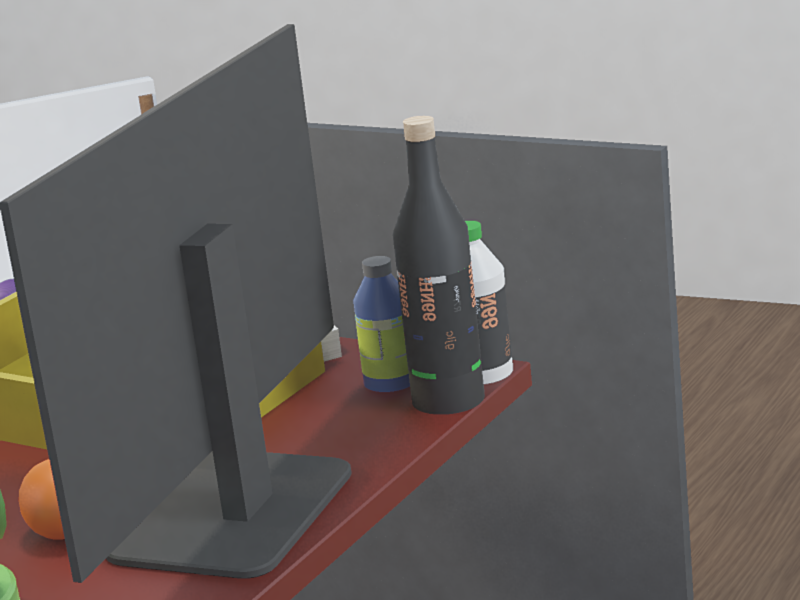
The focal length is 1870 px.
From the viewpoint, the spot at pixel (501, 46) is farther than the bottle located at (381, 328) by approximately 254 centimetres.
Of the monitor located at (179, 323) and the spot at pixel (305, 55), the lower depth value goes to the monitor located at (179, 323).
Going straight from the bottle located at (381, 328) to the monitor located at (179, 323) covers 36 centimetres.
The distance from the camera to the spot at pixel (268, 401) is 196 centimetres.
